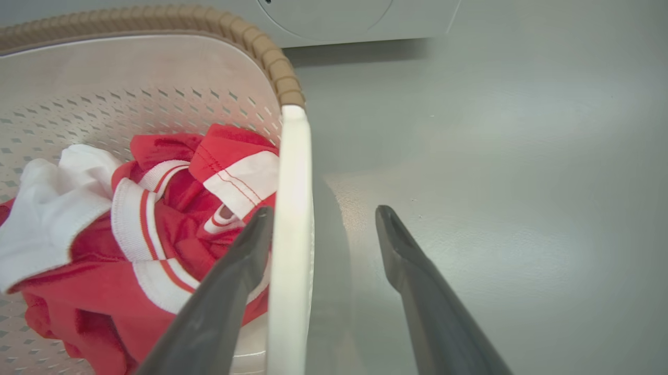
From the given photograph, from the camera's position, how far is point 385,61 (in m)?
0.266

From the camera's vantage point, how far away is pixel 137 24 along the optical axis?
12.5cm

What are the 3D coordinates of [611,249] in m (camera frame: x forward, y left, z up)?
(0.201, -0.228, -0.035)

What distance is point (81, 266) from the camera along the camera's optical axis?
0.452 feet

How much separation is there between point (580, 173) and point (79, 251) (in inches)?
14.83

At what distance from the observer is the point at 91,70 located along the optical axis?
0.156m

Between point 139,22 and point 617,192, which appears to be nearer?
point 139,22

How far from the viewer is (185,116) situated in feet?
0.608

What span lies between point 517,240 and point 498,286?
4.2cm

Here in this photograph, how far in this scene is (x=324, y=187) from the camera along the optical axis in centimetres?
24.0

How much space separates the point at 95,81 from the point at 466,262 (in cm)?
30.1

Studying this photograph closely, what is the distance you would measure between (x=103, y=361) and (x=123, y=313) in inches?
2.45

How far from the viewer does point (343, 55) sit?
27.0 cm

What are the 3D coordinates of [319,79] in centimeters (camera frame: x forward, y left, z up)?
(26.7, 1.6, 13.3)

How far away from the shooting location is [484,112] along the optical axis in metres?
0.244

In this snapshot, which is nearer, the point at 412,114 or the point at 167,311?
the point at 167,311

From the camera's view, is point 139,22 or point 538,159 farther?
point 538,159
